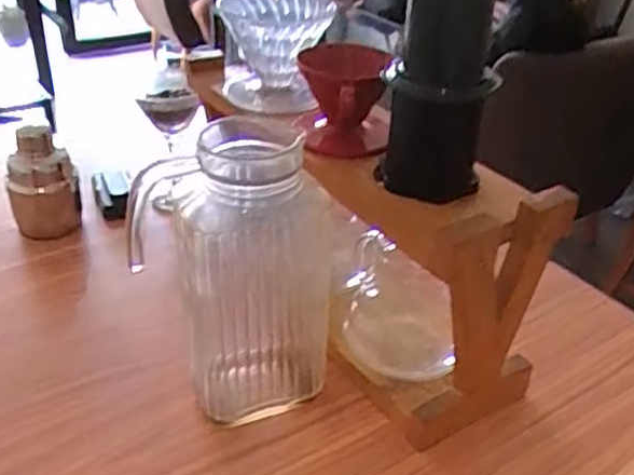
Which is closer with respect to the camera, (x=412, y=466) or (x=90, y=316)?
(x=412, y=466)

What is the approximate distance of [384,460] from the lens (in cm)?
56.6

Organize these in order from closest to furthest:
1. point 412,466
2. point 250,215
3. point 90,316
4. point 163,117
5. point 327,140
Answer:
1. point 250,215
2. point 412,466
3. point 327,140
4. point 90,316
5. point 163,117

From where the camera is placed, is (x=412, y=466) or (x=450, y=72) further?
(x=412, y=466)

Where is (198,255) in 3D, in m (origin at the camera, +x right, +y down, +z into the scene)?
(-0.085, 0.013, 0.495)

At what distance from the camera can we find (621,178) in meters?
1.980

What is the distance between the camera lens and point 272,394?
0.584 meters

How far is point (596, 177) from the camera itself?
1.931 meters

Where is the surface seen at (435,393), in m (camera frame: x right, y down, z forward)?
(0.101, 0.133, 0.588)

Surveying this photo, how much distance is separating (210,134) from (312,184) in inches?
3.33

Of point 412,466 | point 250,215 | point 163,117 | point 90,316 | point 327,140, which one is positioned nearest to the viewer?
point 250,215

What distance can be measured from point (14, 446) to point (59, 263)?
0.809 feet

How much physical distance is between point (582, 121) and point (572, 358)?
48.13 inches

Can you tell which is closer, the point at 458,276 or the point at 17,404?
the point at 458,276

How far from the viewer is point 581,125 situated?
175.0 cm

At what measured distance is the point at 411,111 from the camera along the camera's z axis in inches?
20.32

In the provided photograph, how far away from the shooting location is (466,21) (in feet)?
1.594

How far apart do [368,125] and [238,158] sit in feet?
0.480

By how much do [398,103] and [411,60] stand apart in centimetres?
3.2

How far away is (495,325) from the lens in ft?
1.786

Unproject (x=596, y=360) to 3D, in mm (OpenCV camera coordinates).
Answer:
(271, 119, 670)

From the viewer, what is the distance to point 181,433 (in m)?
0.583

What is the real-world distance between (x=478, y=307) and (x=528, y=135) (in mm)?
1251
